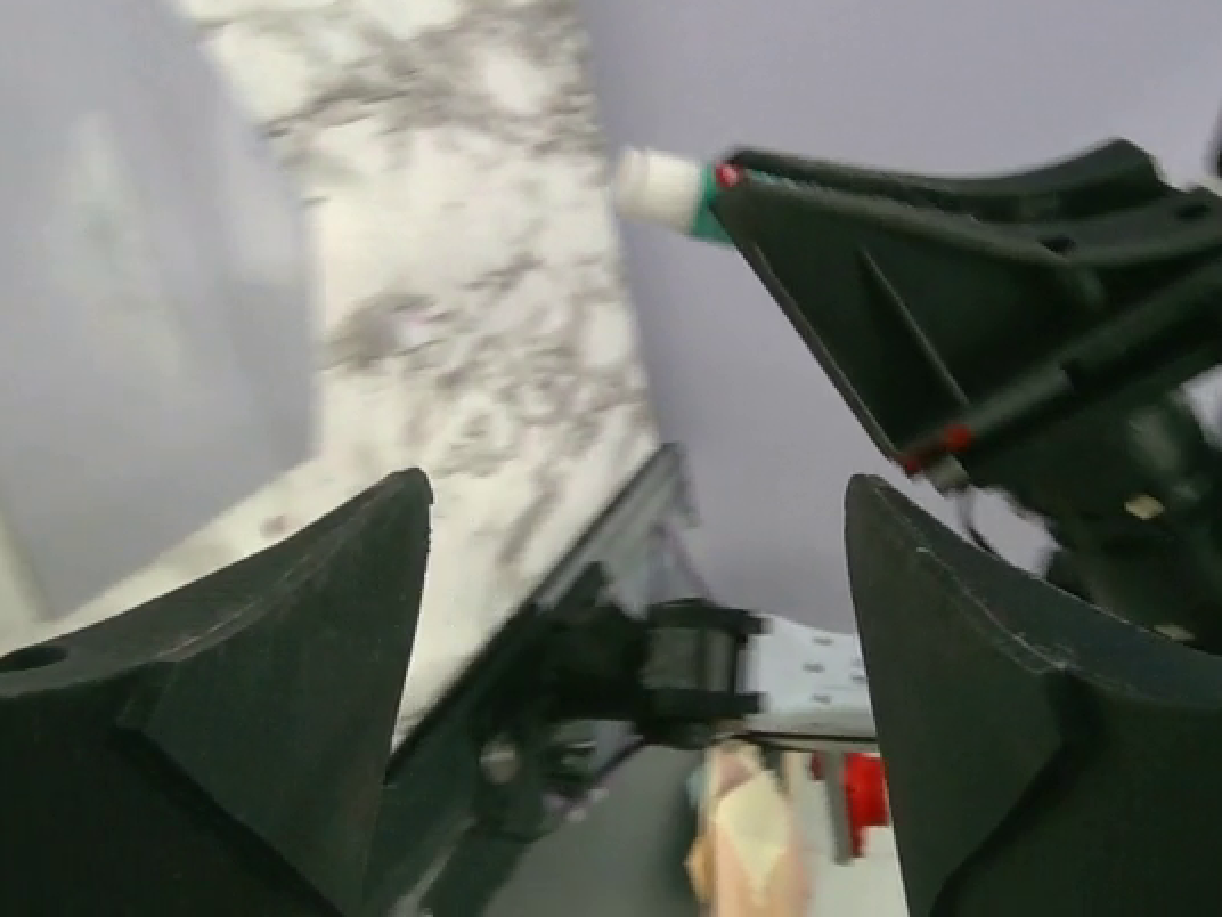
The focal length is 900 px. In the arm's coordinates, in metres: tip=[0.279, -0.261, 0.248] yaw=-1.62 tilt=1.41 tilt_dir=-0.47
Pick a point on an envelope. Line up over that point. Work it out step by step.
Envelope: pixel (101, 256)
Going straight down, the gripper lands: left of the picture
Offset right in the picture ≈ 0.069 m
Offset up in the picture ≈ 0.107 m
Picture right, in the arm's axes = (cos(yaw), sin(yaw)) = (cos(-1.62), sin(-1.62)) = (-0.049, -0.999)
Picture up, in the arm's axes = (-sin(yaw), cos(yaw)) = (0.999, -0.049)
Move = offset right × picture right + offset up × picture up = 0.069 × (-0.049, -0.999) + 0.107 × (0.999, -0.049) = (0.104, -0.074) m
New position = tip + move = (0.279, -0.261) + (0.104, -0.074) = (0.383, -0.335) m
Length of the move = √(0.104² + (-0.074)²) = 0.128 m
Lined up to begin with (within 0.02 m)? 0.128 ≥ 0.02, so no
